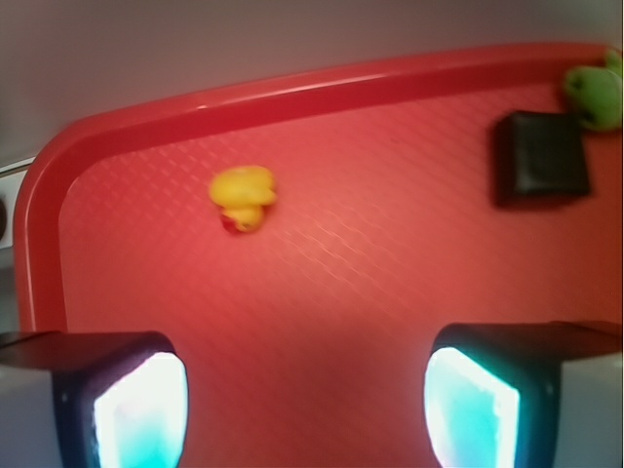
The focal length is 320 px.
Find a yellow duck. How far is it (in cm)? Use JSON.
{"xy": [243, 196], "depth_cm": 15.2}
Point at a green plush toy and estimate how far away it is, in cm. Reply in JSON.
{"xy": [595, 93], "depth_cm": 15.5}
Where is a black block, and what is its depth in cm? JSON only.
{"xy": [541, 156], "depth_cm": 14.9}
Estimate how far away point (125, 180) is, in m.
0.179
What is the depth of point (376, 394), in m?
0.162
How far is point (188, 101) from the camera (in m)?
0.169
